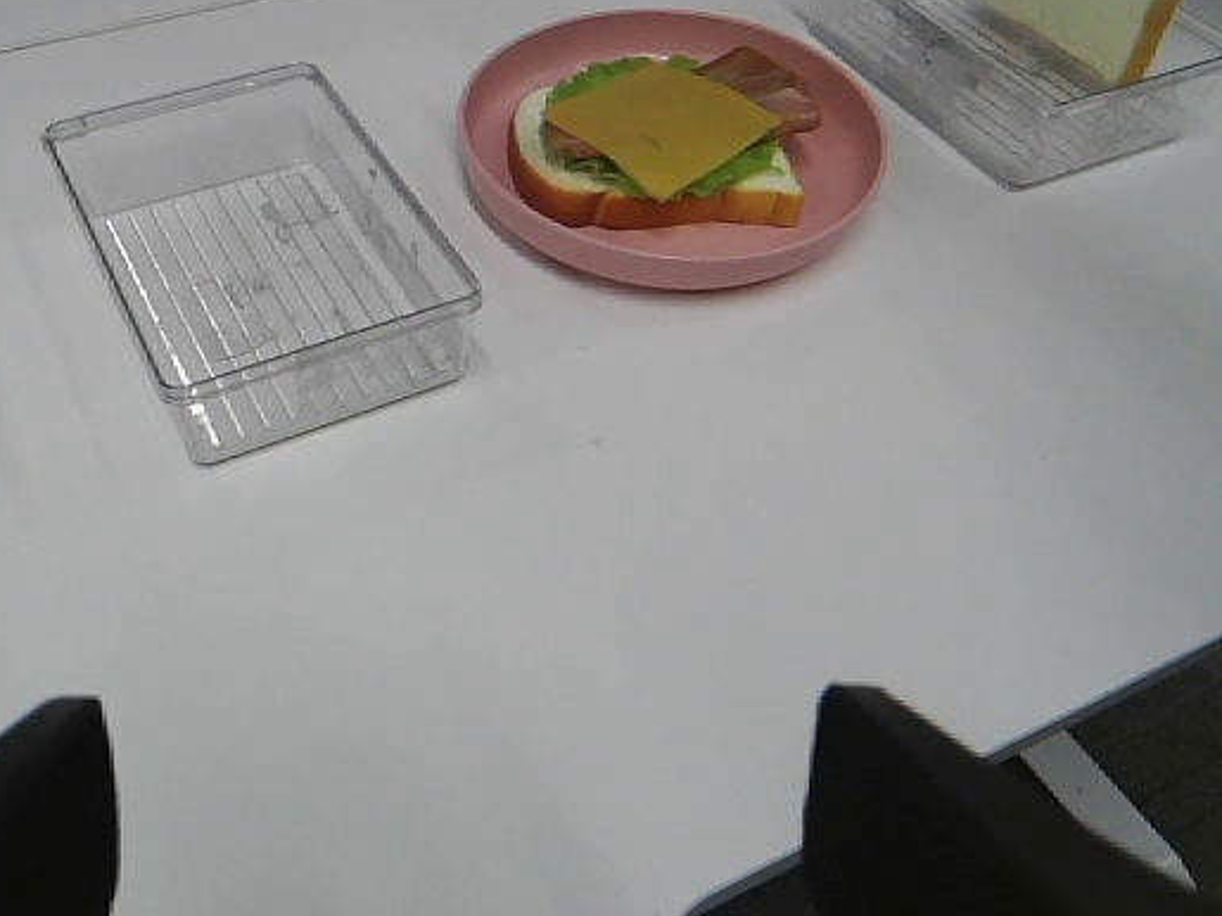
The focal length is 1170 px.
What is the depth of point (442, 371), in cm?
49.7
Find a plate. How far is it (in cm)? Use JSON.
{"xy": [838, 160], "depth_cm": 58.6}
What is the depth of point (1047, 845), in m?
0.087
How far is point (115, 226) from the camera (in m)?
0.568
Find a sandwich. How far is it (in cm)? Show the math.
Location: (644, 138)
Edges: (508, 143), (785, 135)
Size in the image = √((785 − 508)² + (143 − 135)²) = 277 px
Physical size ≈ 13.5 cm
Depth = focal length × physical size ÷ size in the image = 1170 × 13.5 ÷ 277 = 57.0 cm
